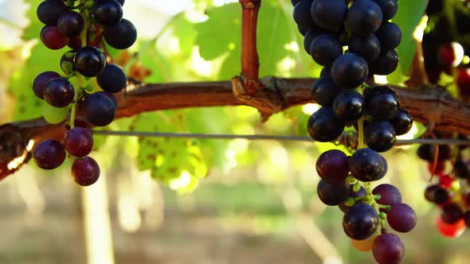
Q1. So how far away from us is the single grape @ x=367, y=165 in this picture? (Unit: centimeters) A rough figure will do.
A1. About 33 cm.

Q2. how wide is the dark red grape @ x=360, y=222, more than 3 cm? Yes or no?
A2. No.

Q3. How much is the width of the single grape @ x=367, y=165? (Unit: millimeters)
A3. The single grape @ x=367, y=165: about 15 mm.

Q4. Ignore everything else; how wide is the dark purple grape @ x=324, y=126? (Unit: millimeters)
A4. Approximately 14 mm.

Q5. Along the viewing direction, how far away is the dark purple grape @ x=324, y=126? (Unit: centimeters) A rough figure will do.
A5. The depth is 34 cm.

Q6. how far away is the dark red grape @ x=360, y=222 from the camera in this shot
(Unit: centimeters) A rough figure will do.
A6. Close to 33 cm.

